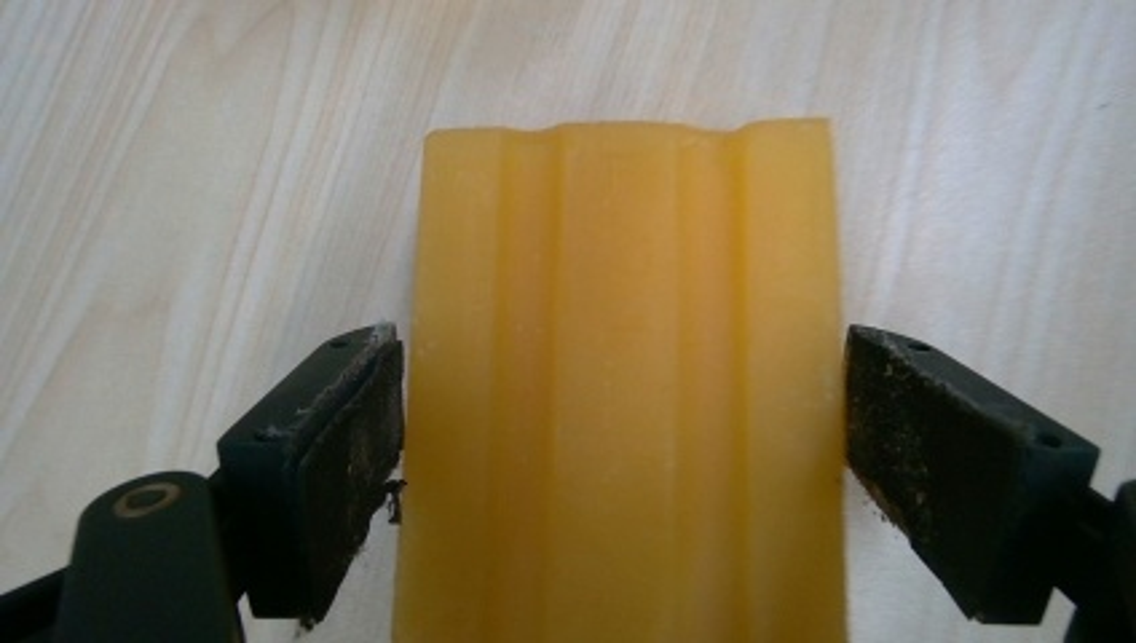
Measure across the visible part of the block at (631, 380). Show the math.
Actual span ≈ 6.1 cm
Edge pixels: (411, 380), (842, 380)
Span in the image = 842 − 411 = 431 px
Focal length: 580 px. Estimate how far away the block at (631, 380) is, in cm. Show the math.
Depth = focal length × actual span ÷ span in the image = 580 × 6.1 ÷ 431 = 8.2 cm
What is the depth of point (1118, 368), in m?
0.11
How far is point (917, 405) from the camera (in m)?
0.08
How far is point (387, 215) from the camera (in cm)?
13.5
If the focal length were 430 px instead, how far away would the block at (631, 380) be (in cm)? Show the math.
Depth = focal length × actual span ÷ span in the image = 430 × 6.1 ÷ 431 = 6.1 cm
